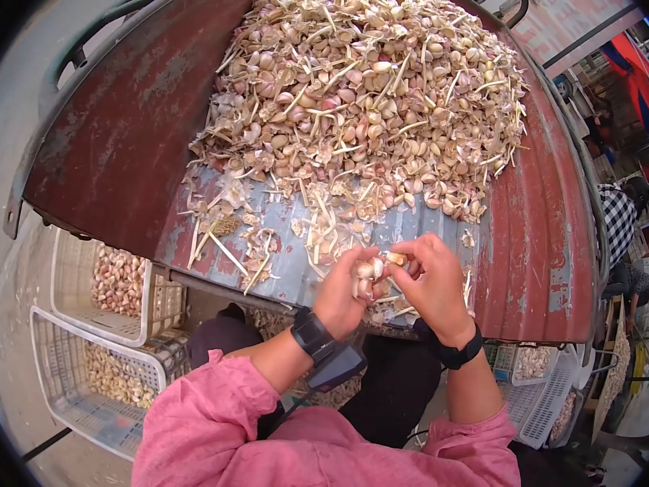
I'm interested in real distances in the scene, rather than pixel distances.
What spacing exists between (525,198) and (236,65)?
56.9 cm

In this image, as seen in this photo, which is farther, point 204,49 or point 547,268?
point 547,268

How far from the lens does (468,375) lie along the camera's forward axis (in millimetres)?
247

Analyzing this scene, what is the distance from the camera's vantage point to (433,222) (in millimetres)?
455

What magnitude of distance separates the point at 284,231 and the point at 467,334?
0.290 meters

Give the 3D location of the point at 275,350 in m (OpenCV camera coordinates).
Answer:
(-0.056, 0.121, 0.260)

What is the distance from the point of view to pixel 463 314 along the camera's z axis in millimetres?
243

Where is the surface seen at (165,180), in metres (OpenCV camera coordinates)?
(-0.237, -0.092, 0.307)

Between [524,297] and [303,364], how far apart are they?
1.193 ft

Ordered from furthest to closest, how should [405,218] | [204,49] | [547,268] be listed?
[405,218]
[547,268]
[204,49]

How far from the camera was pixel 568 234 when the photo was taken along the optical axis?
9.54 inches

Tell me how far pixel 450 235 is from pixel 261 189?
1.207 feet

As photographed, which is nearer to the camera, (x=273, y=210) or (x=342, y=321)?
(x=342, y=321)

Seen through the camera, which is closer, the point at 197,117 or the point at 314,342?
the point at 314,342

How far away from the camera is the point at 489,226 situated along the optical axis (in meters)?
0.441

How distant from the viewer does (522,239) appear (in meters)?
0.347

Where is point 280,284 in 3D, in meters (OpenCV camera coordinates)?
(-0.064, 0.059, 0.354)

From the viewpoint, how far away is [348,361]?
24.5 cm

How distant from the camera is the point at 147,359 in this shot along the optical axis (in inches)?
15.39

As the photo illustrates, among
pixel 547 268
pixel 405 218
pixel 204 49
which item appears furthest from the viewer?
pixel 405 218

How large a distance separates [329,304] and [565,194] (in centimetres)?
41.5

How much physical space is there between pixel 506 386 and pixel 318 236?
122.7 centimetres

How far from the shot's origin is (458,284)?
24.4 cm
